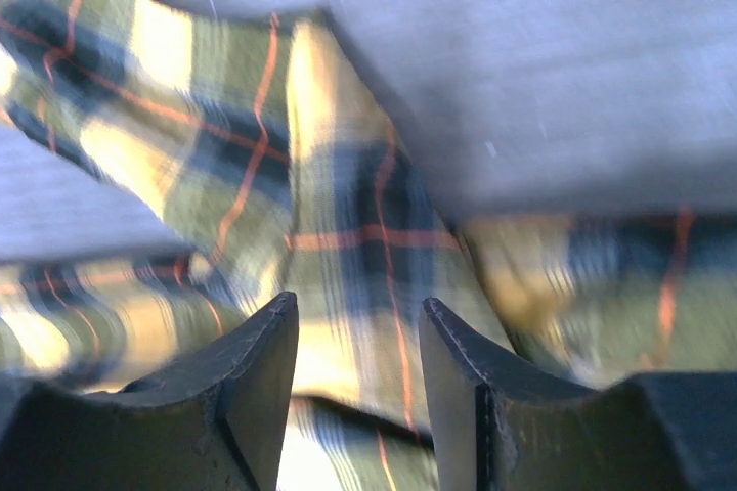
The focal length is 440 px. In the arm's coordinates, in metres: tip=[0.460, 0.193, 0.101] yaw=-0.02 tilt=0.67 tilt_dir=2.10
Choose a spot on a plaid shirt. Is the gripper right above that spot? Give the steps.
Plaid shirt: at (216, 115)
Going straight down, the gripper lands at: (398, 263)
Gap right in the image ≈ -0.115 m
Gap up in the image ≈ 0.060 m
Image right, in the arm's axes = (cos(yaw), sin(yaw)) = (cos(-0.02), sin(-0.02)) = (1.000, -0.020)
Image up, in the arm's axes = (-sin(yaw), cos(yaw)) = (0.020, 1.000)
Move = gap right × image right + gap up × image up = -0.115 × (1.000, -0.020) + 0.060 × (0.020, 1.000) = (-0.114, 0.062) m
Goal = tip + move = (0.460, 0.193) + (-0.114, 0.062) = (0.346, 0.255) m
Distance to move = √((-0.114)² + 0.062²) = 0.130 m
Lined up (within 0.02 m)? 0.130 ≥ 0.02, so no
